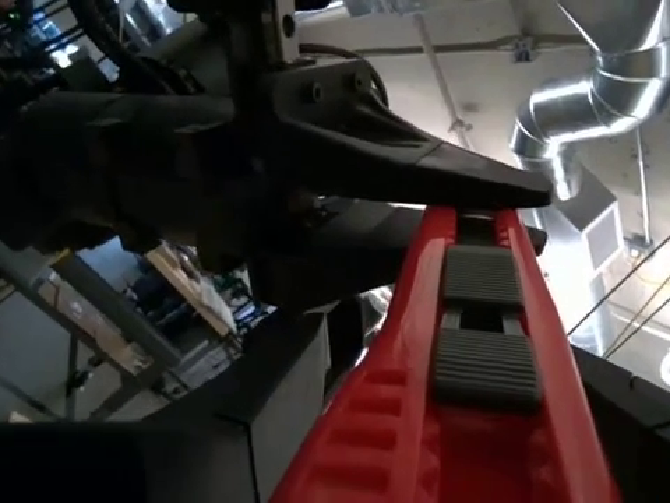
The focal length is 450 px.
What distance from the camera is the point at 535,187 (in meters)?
0.12

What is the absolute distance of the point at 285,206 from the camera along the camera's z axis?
0.16 metres

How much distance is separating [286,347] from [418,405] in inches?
1.17

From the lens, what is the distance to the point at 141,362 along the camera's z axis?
2.74m

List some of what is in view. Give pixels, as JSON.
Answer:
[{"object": "red handle", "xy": [482, 365]}]

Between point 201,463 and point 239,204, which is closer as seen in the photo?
point 201,463

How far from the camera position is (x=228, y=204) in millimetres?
162

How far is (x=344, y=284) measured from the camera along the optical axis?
14.7 cm

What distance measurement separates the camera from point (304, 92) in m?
0.15

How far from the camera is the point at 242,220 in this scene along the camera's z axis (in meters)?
0.16

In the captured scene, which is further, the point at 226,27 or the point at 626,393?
the point at 226,27

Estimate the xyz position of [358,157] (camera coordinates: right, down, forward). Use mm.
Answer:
(7, -28, 136)

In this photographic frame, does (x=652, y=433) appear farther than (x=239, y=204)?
No

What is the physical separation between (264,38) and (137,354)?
9.553 feet

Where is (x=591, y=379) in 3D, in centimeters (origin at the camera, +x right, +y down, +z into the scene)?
(4.1, 2.1, 6.9)

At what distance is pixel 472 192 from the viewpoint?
0.12 m

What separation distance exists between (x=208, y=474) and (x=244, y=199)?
120 mm

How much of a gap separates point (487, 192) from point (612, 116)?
3017 mm
